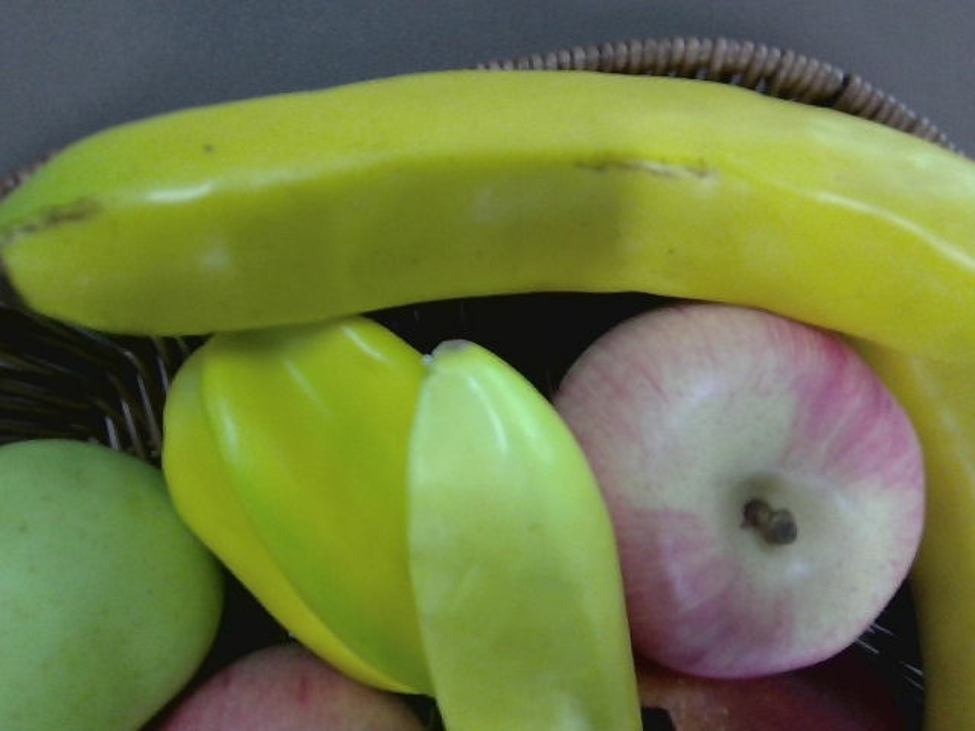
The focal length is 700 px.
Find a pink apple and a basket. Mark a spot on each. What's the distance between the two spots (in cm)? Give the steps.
Pink apple: pixel (745, 488), depth ~ 13.4 cm
Basket: pixel (686, 57), depth ~ 15.2 cm
Gap across the image ~ 9.0 cm
Depth gap = 15.2 - 13.4 = 1.8 cm
Straight-line distance = sqrt(gap across the image**2 + depth gap**2) = sqrt(9.0**2 + 1.8**2) = 9.2 cm
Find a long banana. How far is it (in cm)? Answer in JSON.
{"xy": [503, 200], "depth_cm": 11.7}
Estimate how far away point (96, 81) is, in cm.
17.8
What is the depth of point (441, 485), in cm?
11.3
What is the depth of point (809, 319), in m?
0.133
